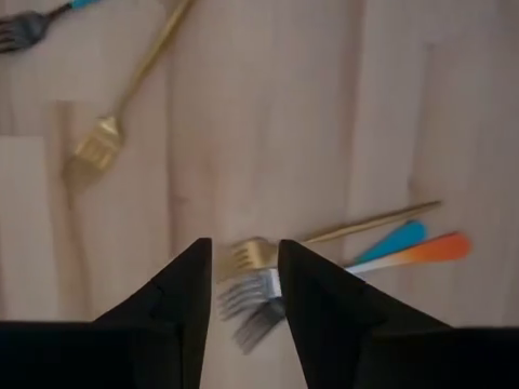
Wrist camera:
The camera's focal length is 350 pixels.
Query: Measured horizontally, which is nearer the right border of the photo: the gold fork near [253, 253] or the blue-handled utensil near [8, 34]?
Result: the gold fork
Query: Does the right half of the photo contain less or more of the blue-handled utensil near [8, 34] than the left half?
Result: less
